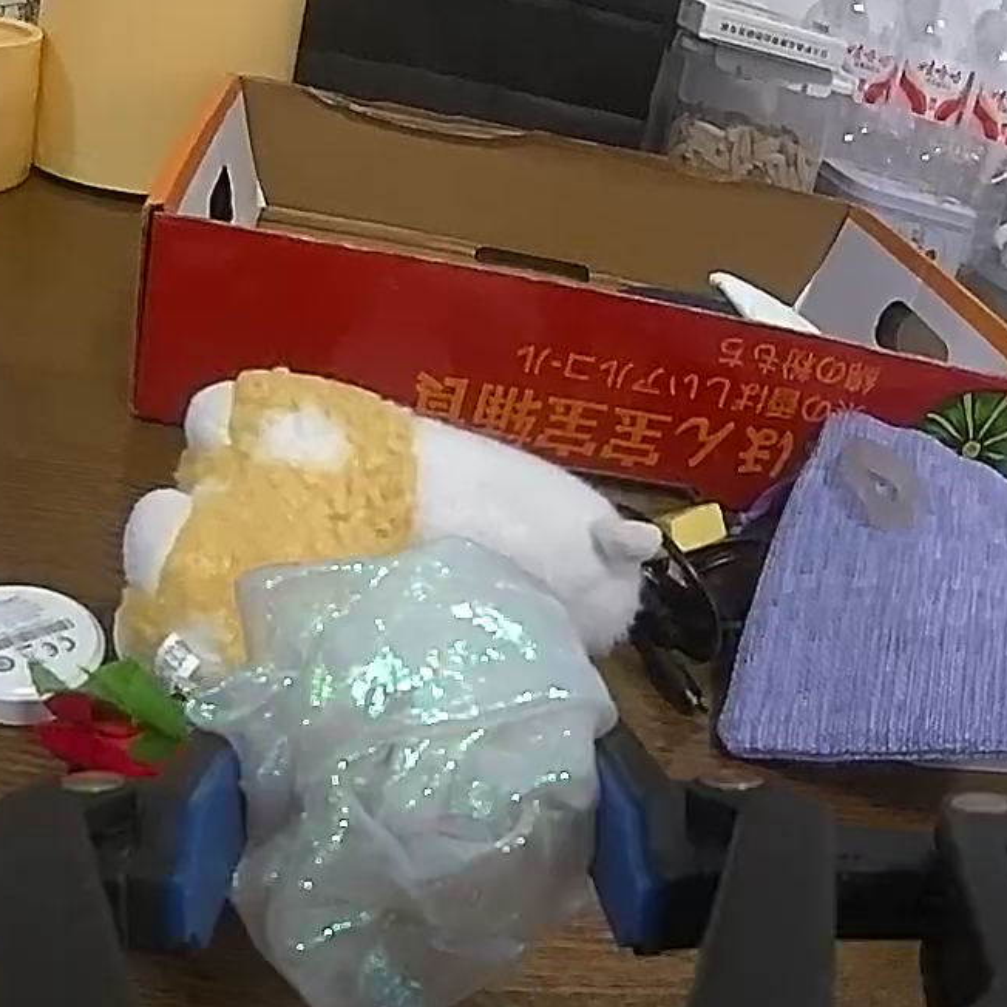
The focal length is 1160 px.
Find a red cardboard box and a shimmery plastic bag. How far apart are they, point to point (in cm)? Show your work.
Red cardboard box: pixel (462, 269), depth ≈ 34.0 cm
Shimmery plastic bag: pixel (419, 709), depth ≈ 13.2 cm
Gap in the image plane ≈ 8.4 cm
Depth gap = 34.0 - 13.2 = 20.8 cm
Straight-line distance = √(gap in the image plane² + depth gap²) = √(8.4² + 20.8²) = 22.4 cm
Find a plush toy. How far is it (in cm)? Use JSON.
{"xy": [298, 465], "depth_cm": 25.5}
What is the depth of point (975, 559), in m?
0.293
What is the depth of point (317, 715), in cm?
13.2
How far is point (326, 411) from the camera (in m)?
0.270
